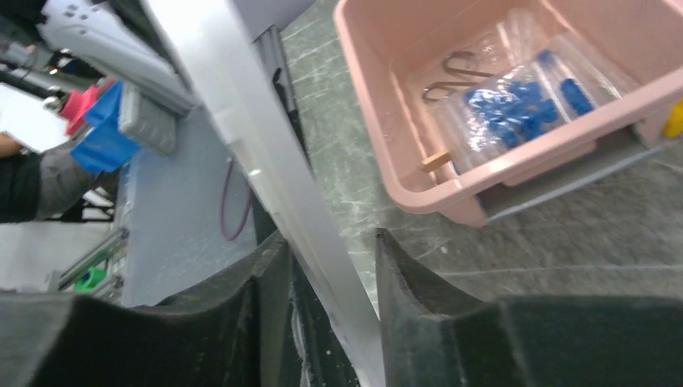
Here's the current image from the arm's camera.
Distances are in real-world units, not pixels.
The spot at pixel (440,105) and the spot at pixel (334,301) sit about 26.8 centimeters from each other.
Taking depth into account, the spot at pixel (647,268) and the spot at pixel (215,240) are 56.8 centimeters apart.
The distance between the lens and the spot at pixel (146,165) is 87.8 centimeters.
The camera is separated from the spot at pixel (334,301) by 13.1 centimeters.
